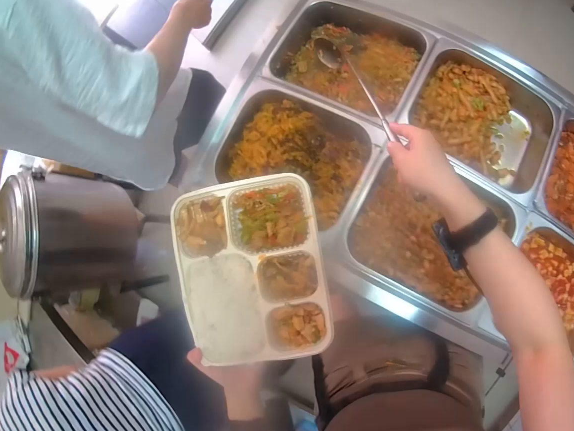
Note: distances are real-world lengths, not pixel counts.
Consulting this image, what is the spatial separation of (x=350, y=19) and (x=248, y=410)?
838 millimetres

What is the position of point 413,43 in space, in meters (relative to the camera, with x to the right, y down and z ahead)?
(0.278, -0.404, 0.591)

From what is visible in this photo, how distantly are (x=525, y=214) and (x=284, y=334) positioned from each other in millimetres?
504

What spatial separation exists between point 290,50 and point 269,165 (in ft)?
1.012

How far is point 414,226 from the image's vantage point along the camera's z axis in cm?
57.1

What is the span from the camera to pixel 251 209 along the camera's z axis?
1.384ft

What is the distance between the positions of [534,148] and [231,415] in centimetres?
82.4

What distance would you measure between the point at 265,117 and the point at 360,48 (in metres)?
0.299

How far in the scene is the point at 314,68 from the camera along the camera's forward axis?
694 millimetres

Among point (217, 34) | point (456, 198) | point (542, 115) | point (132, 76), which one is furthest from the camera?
point (217, 34)

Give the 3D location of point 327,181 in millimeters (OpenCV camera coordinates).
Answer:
(89, -75, 676)

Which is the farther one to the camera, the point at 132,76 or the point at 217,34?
the point at 217,34

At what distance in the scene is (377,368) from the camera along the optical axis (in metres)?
0.433

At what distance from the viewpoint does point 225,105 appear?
0.654m

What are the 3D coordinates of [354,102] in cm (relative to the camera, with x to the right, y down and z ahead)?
(13.6, -23.8, 60.4)

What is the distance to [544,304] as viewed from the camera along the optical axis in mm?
218

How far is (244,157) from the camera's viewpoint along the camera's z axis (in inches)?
25.84

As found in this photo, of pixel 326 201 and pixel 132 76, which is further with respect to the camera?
pixel 326 201

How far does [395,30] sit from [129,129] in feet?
1.970

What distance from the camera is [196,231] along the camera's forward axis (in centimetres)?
40.7

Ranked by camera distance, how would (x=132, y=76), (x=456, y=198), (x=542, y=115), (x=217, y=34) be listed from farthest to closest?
1. (x=217, y=34)
2. (x=542, y=115)
3. (x=132, y=76)
4. (x=456, y=198)

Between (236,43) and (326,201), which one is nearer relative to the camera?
(326,201)

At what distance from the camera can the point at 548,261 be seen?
50.0 centimetres
